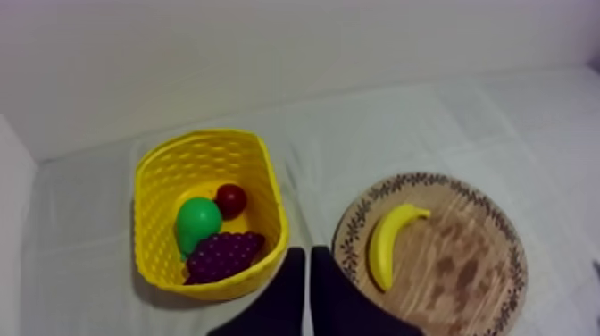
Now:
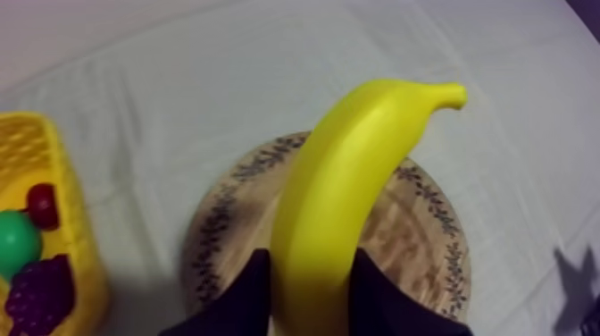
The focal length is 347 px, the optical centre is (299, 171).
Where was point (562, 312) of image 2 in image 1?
out of view
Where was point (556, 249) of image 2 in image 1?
[595, 262]
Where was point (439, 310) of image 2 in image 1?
[505, 291]
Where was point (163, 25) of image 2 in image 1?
[311, 100]
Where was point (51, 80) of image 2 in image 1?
[225, 125]
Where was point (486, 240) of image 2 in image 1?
[537, 249]
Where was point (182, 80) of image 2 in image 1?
[329, 137]
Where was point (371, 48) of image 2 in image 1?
[454, 125]
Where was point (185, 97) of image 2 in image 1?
[332, 148]
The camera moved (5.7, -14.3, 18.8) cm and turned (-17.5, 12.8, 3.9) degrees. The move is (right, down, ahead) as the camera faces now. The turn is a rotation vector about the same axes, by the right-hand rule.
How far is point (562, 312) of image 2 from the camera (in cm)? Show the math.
In image 1: out of view, so can't triangulate
Depth ≈ 36.9 cm
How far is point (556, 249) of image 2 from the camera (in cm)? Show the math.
In image 1: (595, 262)
Lens distortion: too large to triangulate
Depth ≈ 40.6 cm
